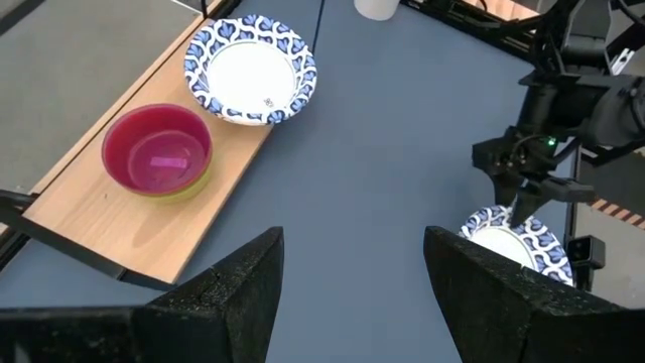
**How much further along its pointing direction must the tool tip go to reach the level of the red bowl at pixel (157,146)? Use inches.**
12.0 inches.

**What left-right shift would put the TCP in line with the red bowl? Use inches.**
Left: 8.8 inches.

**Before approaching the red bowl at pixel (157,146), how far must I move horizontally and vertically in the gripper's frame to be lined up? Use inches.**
Left: 8.8 inches; down: 1.5 inches.

